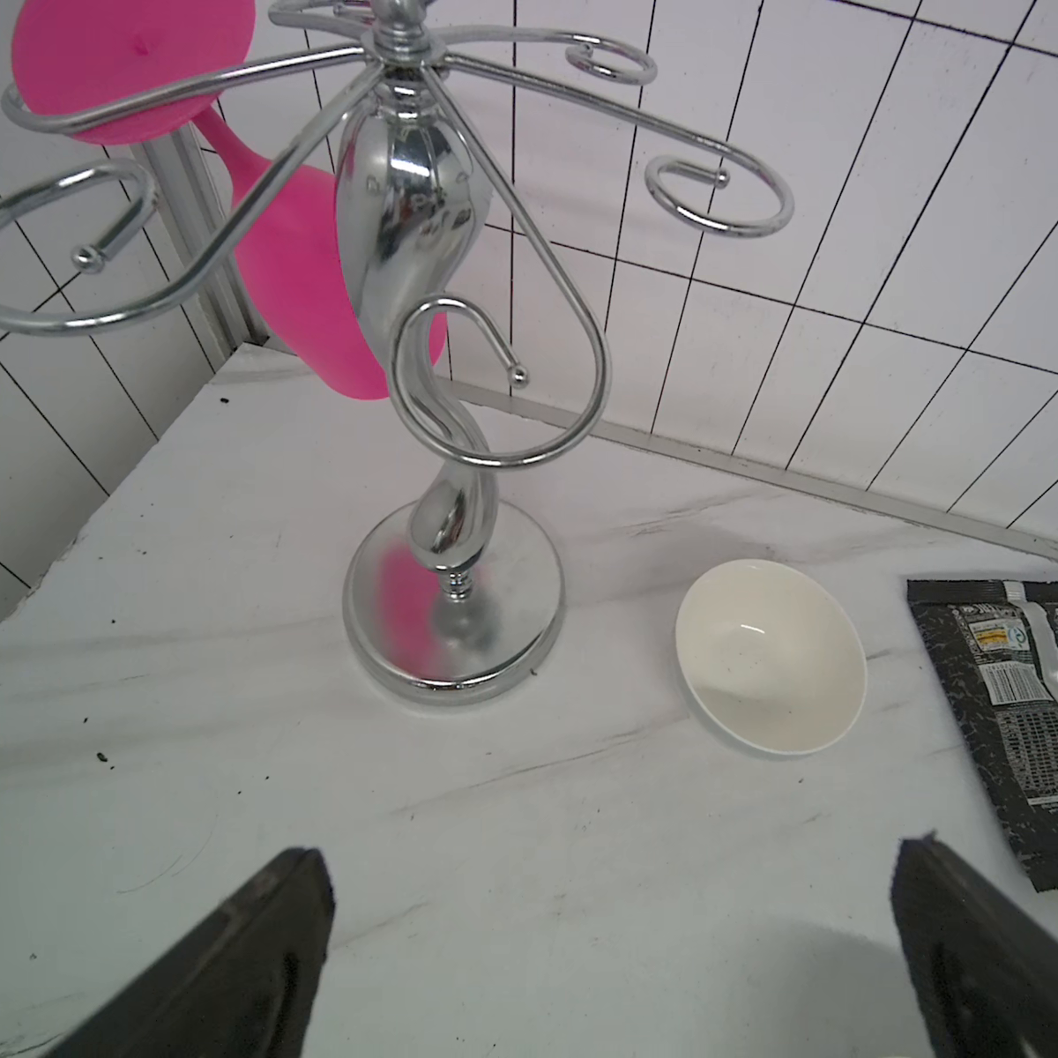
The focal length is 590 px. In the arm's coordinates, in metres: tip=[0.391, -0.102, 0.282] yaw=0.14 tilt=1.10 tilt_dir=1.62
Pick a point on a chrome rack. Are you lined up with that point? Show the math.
Chrome rack: pixel (425, 230)
Spot straight below the gripper: (513, 951)
Error right in the image ≈ -0.056 m
Error up in the image ≈ 0.179 m
Image right, in the arm's axes = (cos(yaw), sin(yaw)) = (cos(0.14), sin(0.14)) = (0.990, 0.140)
Image up, in the arm's axes = (-sin(yaw), cos(yaw)) = (-0.140, 0.990)
Move = error right · image right + error up · image up = -0.056 · (0.990, 0.140) + 0.179 · (-0.140, 0.990) = (-0.081, 0.169) m
Target = tip + move = (0.391, -0.102) + (-0.081, 0.169) = (0.310, 0.067) m
Length of the move = √((-0.081)² + 0.169²) = 0.187 m
Lined up (within 0.02 m)? 0.187 ≥ 0.02, so no
